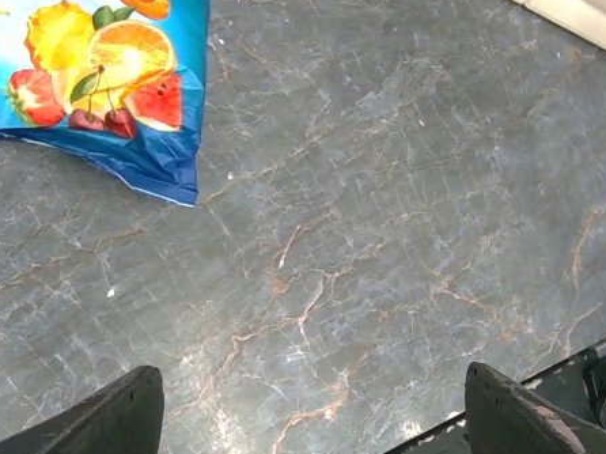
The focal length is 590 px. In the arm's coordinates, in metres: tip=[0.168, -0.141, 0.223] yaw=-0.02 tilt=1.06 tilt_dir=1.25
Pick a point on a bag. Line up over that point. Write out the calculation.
Bag: at (56, 61)
Where the gripper would land: (140, 370)
Error right in the picture ≈ -0.054 m
Error up in the picture ≈ 0.153 m
Picture right, in the arm's axes = (cos(yaw), sin(yaw)) = (cos(-0.02), sin(-0.02)) = (1.000, -0.020)
Picture up, in the arm's axes = (-sin(yaw), cos(yaw)) = (0.020, 1.000)
Move = error right · picture right + error up · picture up = -0.054 · (1.000, -0.020) + 0.153 · (0.020, 1.000) = (-0.051, 0.154) m
New position = tip + move = (0.168, -0.141) + (-0.051, 0.154) = (0.117, 0.013) m
Distance to move = √((-0.051)² + 0.154²) = 0.162 m
Lined up already (within 0.02 m)? 0.162 ≥ 0.02, so no
